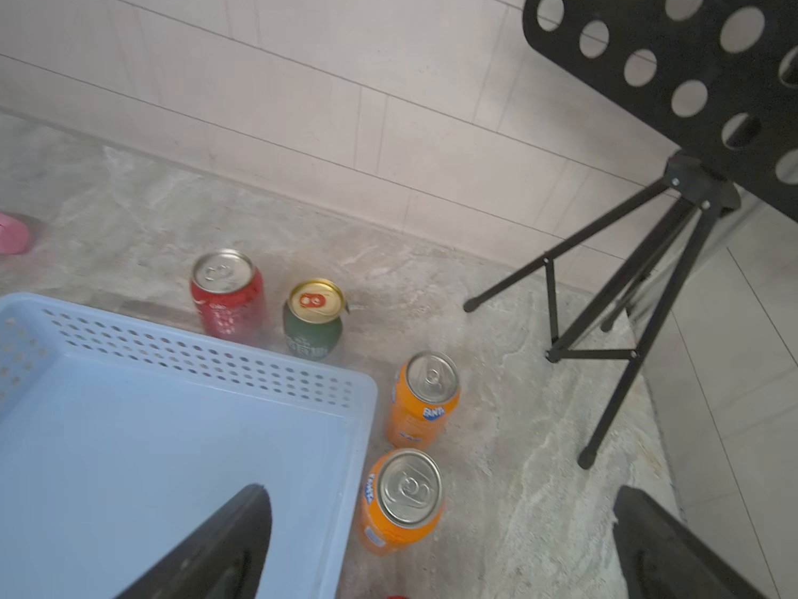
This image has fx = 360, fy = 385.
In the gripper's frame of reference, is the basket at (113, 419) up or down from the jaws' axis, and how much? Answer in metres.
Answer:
down: 0.172m
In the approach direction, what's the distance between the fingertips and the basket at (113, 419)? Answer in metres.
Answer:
0.204m
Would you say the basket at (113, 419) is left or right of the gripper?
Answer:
left
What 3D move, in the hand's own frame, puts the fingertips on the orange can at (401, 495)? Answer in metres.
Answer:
left: 0.032m, down: 0.163m, forward: 0.122m
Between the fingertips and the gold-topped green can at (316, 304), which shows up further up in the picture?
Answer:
the gold-topped green can at (316, 304)
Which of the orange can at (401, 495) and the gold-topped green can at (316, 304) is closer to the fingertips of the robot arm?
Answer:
the orange can
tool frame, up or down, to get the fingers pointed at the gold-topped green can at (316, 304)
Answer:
down
